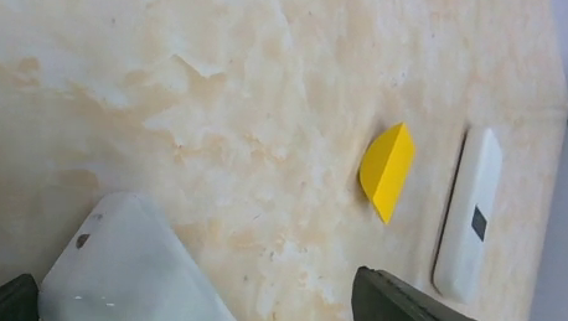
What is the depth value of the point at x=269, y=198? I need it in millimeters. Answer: 236 millimeters
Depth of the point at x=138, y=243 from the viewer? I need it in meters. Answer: 0.152 meters
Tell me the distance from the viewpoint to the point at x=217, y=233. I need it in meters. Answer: 0.208 meters
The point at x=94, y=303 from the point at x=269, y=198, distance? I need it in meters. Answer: 0.110 meters
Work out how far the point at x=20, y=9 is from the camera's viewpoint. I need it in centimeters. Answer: 13.9 centimeters
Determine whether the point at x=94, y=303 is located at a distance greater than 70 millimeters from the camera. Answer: yes
